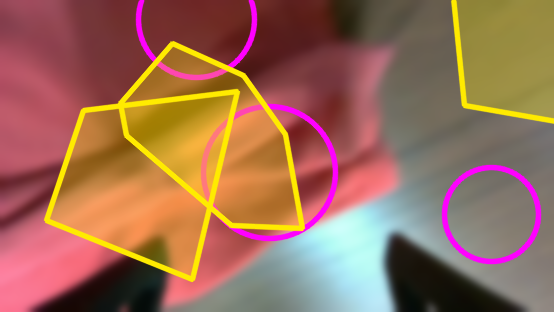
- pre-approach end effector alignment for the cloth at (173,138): 0.042 m left, 0.029 m up.
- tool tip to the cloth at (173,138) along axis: 0.036 m.
